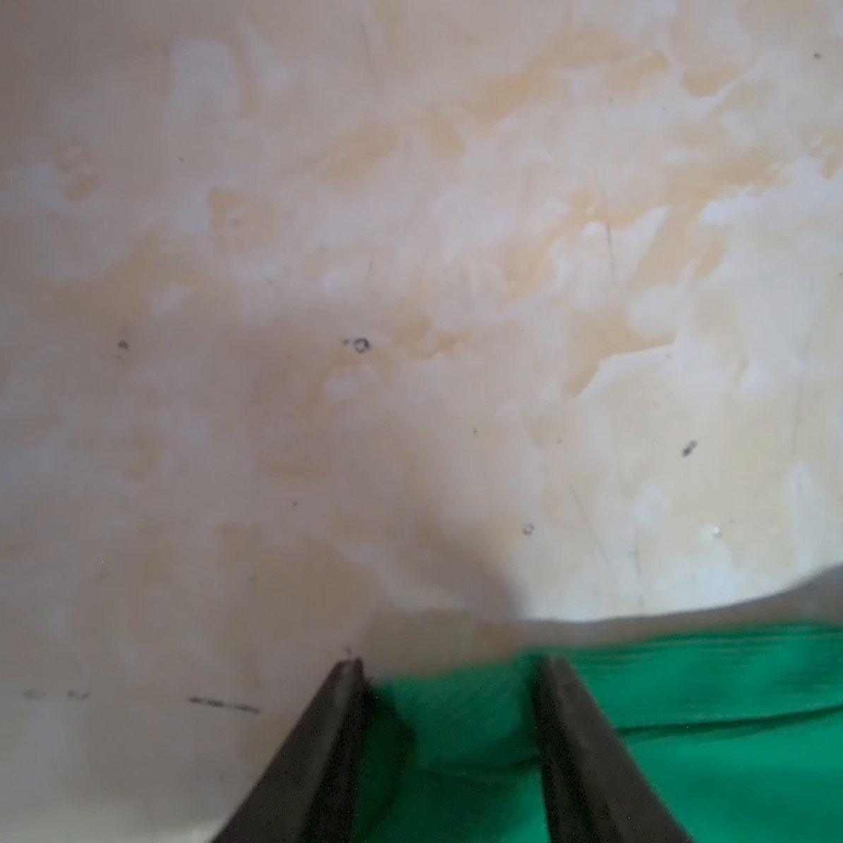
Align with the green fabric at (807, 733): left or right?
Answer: Right.
